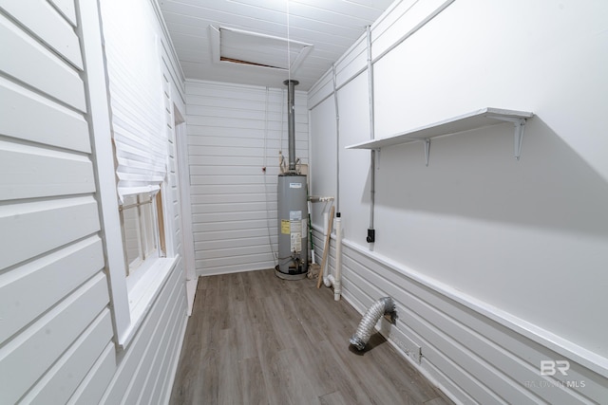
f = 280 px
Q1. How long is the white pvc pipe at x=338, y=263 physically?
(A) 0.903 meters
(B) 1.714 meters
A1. A

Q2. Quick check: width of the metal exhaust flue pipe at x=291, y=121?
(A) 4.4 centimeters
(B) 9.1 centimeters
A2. B

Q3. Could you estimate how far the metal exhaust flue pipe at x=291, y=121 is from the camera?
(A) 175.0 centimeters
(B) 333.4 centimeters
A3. B

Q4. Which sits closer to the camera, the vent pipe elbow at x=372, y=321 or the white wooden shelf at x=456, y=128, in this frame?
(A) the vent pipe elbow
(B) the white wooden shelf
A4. B

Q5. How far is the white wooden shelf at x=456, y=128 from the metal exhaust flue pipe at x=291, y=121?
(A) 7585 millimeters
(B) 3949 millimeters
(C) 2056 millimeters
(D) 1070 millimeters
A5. C

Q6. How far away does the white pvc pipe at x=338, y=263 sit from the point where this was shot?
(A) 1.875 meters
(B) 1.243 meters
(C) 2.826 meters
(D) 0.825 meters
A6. C

